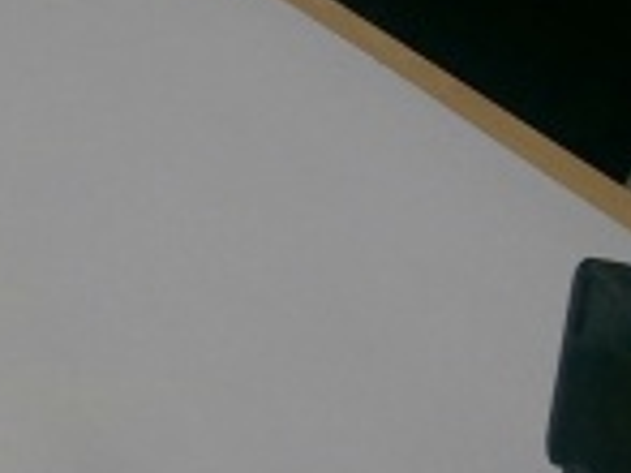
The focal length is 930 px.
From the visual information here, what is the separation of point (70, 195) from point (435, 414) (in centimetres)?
12.9

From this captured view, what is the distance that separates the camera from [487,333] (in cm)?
33.4

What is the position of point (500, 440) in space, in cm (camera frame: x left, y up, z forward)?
(-5.2, -6.0, 29.0)

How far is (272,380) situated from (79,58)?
170mm

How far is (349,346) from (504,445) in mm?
52

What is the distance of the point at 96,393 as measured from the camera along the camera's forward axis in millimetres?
230

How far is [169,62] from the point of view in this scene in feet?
1.289

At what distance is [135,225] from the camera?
0.293 meters

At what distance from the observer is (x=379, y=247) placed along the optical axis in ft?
1.140

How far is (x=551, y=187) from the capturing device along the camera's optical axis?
17.83 inches

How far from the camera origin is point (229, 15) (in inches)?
18.13

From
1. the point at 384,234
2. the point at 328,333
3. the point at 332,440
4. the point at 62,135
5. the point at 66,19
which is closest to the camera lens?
the point at 332,440

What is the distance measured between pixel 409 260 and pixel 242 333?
9.3 cm

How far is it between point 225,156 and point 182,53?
0.077 meters

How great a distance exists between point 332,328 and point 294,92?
0.155m

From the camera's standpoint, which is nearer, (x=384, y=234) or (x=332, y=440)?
(x=332, y=440)

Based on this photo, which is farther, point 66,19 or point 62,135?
point 66,19

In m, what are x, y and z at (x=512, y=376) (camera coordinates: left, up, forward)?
(-0.061, -0.045, 0.320)

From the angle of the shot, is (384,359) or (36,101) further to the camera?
(36,101)

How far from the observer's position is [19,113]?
1.030 feet

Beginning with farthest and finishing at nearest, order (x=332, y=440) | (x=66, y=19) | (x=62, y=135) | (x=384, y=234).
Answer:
(x=66, y=19)
(x=384, y=234)
(x=62, y=135)
(x=332, y=440)

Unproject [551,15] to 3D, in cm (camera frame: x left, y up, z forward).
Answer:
(-38.6, 37.6, 171.9)

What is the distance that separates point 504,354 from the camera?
1.075 feet
